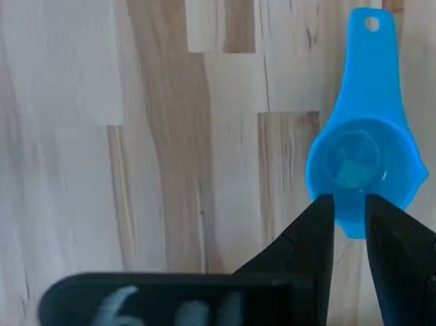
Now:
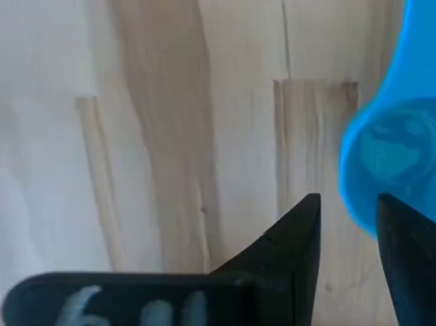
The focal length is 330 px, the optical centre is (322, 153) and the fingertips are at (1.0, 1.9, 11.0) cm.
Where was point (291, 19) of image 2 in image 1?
[270, 69]
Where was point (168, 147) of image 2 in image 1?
[176, 163]
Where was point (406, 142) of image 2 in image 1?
[356, 153]
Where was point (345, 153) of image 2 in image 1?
[310, 161]
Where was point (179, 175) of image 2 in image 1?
[184, 185]
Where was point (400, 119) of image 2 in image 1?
[350, 137]
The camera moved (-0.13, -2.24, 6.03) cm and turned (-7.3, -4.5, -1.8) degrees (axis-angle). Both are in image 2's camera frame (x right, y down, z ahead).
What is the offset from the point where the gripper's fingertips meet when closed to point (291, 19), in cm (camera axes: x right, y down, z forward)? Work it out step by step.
In image 1: (270, 69)
Lens distortion: small
Corrected for the turn = (270, 69) rotated by (7.3, 4.5, 1.8) degrees = (298, 22)
Shift in x = 298 - 291 = 7 px, too small to triangulate
Depth ~ 16.4 cm
Right of the camera = (x - centre x) * depth / focal length = (291 - 322) * 16.4 / 330 = -1.5 cm
Down from the camera = (y - centre y) * depth / focal length = (19 - 153) * 16.4 / 330 = -6.7 cm
Offset = (right, down, depth) - fingertips = (-1.5, -6.7, 16.4) - (1.0, 1.9, 11.0) = (-2.5, -8.6, 5.4) cm
Between the fingers? no
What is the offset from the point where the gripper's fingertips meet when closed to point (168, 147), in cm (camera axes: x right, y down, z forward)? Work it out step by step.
In image 1: (176, 163)
Lens distortion: small
Corrected for the turn = (176, 163) rotated by (7.3, 4.5, 1.8) degrees = (206, 117)
Shift in x = 206 - 168 = 38 px
Pixels from centre = 206 - 322 = -116 px
Depth = (focal length * move right - pixels from centre * move ahead) / shift = (330 * (-0.13) - (-116) * 6.03) / 38 = (-42.9 - (-699.48)) / 38 = 656.58 / 38 = 17.3 cm
Right of the camera = (x - centre x) * depth / focal length = (168 - 322) * 17.3 / 330 = -8.1 cm
Down from the camera = (y - centre y) * depth / focal length = (147 - 153) * 17.3 / 330 = -0.3 cm
Offset = (right, down, depth) - fingertips = (-8.1, -0.3, 17.3) - (1.0, 1.9, 11.0) = (-9.1, -2.2, 6.3) cm
Between the fingers? no
